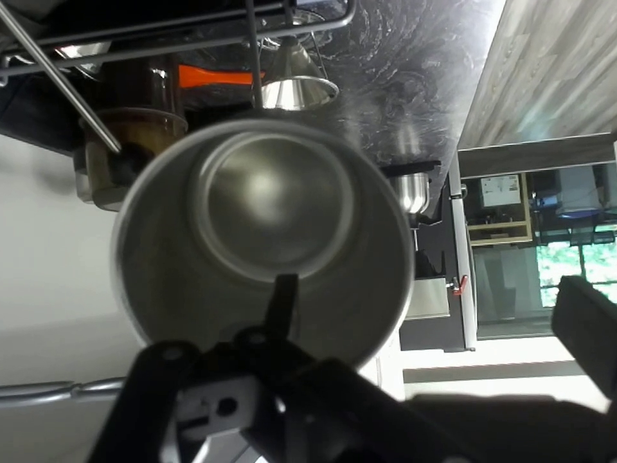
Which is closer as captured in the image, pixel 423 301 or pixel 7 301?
pixel 7 301

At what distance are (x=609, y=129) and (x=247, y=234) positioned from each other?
209.92 inches

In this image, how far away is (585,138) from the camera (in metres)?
4.75

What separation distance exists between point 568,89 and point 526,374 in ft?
8.84

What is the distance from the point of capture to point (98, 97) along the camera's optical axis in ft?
1.72

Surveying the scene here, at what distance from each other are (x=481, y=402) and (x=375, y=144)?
1.11 m

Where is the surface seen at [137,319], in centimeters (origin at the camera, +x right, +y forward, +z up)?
(-5.5, 15.7, -2.8)

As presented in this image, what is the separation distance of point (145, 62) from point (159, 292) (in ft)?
1.43

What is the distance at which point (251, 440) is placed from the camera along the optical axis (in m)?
0.11

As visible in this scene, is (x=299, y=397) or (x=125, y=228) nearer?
(x=299, y=397)

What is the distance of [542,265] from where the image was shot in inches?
199.28

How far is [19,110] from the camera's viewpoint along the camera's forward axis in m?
0.59

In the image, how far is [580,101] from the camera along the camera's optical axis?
370.1 cm

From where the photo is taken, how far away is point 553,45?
8.963 ft

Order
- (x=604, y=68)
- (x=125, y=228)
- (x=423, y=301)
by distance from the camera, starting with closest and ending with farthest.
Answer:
(x=125, y=228)
(x=423, y=301)
(x=604, y=68)

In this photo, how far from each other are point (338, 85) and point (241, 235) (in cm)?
61.3

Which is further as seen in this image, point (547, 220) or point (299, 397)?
point (547, 220)

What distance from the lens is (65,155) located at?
695mm

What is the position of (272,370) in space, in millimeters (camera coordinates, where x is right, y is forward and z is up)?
(-8, 102, -30)

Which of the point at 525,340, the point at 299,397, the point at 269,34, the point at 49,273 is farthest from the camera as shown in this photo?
the point at 525,340

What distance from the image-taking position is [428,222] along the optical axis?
149.6 cm

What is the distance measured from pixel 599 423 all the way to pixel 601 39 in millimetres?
3298

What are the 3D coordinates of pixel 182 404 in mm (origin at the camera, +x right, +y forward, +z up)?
(-25, 97, -35)
